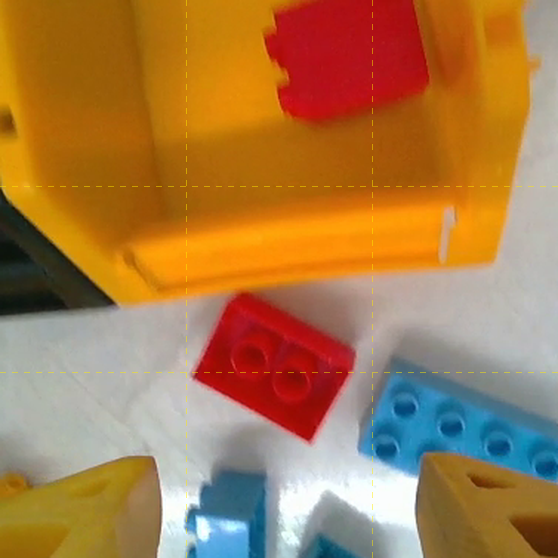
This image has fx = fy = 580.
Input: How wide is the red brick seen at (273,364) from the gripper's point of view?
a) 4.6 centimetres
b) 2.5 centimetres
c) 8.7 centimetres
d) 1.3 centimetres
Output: a
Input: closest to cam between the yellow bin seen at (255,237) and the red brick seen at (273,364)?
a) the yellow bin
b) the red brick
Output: a
